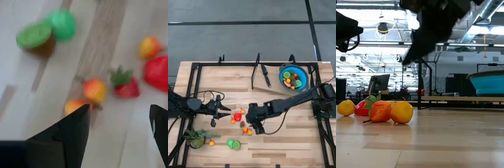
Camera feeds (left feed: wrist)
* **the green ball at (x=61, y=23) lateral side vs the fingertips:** left
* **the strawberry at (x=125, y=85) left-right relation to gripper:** right
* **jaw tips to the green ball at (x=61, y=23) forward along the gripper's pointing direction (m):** 0.138
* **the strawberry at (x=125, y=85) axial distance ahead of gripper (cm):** 7.9
